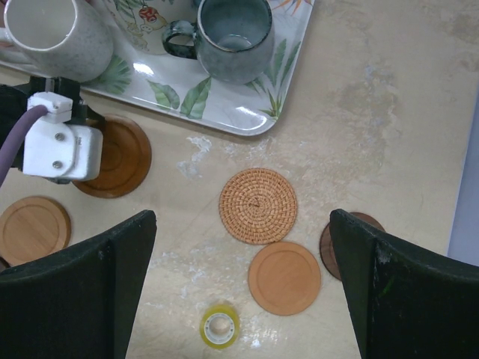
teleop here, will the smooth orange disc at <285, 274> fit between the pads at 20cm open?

Yes

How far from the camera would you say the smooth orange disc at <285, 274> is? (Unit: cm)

~36.6cm

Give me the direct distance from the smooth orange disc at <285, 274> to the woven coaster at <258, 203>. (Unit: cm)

~9.5cm

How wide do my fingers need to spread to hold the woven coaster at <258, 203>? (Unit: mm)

~99mm

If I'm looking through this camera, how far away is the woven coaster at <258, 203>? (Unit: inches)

~14.8in

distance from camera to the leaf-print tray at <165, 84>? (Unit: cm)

~39.0cm

